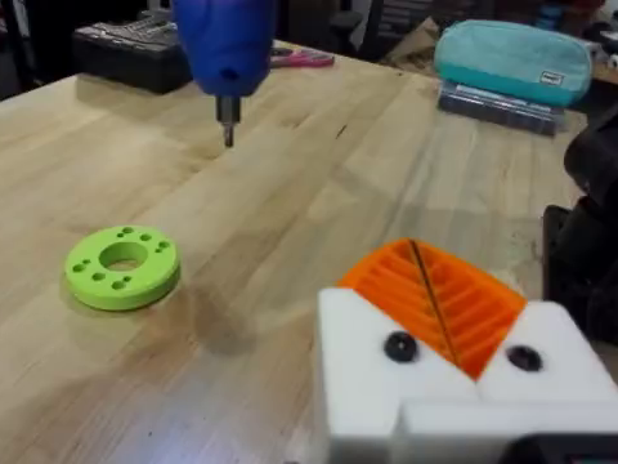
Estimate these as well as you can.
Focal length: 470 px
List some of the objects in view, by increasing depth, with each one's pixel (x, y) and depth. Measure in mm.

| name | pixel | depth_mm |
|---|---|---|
| green ring | [89, 277] | 362 |
| black case | [147, 53] | 672 |
| teal pencil case | [514, 59] | 728 |
| pink scissors | [282, 57] | 864 |

